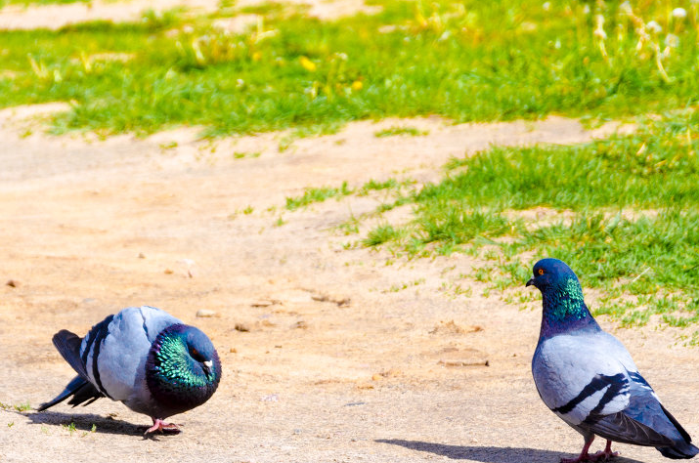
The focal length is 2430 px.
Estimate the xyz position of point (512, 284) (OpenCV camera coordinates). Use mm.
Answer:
(946, 309, 14085)

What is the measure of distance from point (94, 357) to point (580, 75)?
11.4m

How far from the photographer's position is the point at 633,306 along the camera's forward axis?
43.3ft

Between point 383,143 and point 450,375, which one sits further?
point 383,143

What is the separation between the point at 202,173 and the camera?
1903 cm

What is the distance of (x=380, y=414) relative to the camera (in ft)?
35.4

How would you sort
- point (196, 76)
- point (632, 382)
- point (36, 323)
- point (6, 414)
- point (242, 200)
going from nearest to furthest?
1. point (632, 382)
2. point (6, 414)
3. point (36, 323)
4. point (242, 200)
5. point (196, 76)

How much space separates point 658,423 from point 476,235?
273 inches

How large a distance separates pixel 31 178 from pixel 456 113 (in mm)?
3558

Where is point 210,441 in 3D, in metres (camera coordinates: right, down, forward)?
(-0.58, 0.87, 10.11)

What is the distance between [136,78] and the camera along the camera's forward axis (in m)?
23.4

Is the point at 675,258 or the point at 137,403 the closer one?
the point at 137,403

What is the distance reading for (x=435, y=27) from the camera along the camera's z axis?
81.0ft

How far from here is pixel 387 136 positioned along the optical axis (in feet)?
64.6

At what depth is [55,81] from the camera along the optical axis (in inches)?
925

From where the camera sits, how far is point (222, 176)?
1878 cm

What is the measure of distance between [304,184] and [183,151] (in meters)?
2.22

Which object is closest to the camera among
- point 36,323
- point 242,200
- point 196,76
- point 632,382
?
point 632,382

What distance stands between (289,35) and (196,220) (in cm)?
850

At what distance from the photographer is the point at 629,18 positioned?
22.9 meters

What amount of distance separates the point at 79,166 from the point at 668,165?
528 centimetres

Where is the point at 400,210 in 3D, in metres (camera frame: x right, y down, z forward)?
(0.35, -0.14, 16.59)

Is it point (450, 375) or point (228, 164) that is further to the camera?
point (228, 164)
